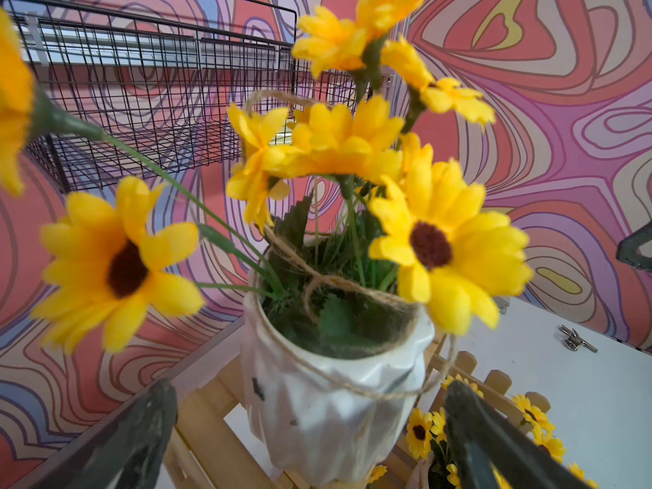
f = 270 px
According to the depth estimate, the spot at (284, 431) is 4.3 inches from the camera.
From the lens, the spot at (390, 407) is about 4.1 inches away.
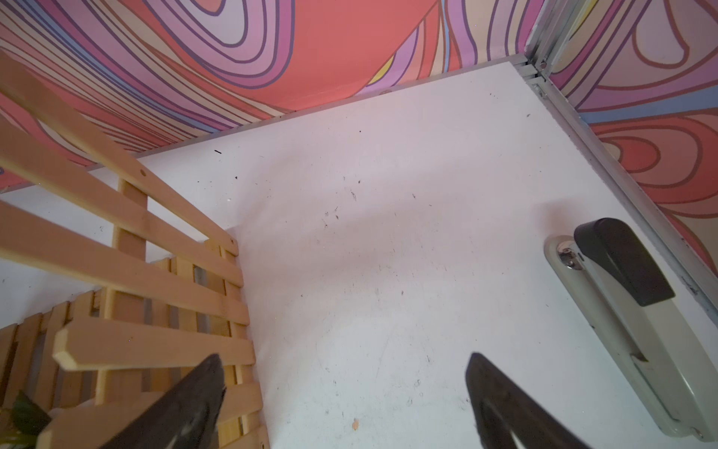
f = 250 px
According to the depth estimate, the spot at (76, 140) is 5.7 inches from the camera.
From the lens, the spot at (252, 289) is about 11.4 inches away.
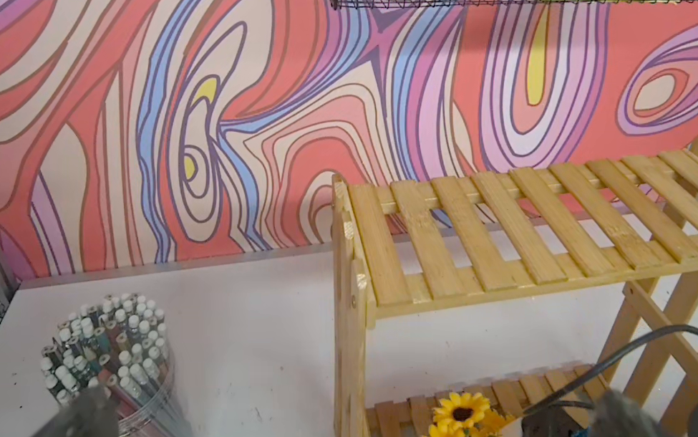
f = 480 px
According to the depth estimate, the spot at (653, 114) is 28.5 inches from the camera.
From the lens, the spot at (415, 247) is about 11.7 inches away.
